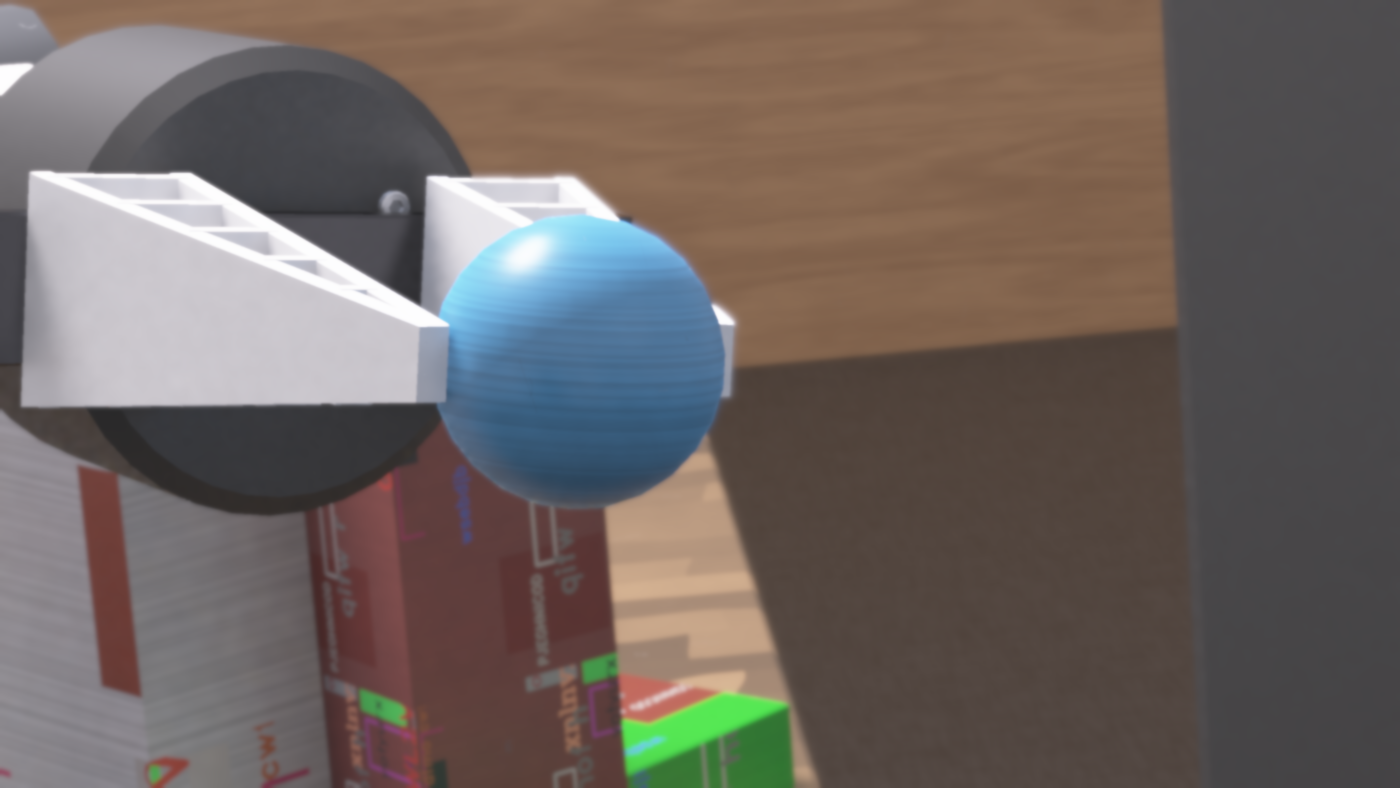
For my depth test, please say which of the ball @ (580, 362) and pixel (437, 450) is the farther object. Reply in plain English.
Probably pixel (437, 450).
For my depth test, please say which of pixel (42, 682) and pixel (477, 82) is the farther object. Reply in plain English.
Probably pixel (477, 82).
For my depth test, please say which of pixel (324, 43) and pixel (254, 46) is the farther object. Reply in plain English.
Probably pixel (324, 43).
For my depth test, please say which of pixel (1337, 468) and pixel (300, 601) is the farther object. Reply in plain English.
Probably pixel (1337, 468).
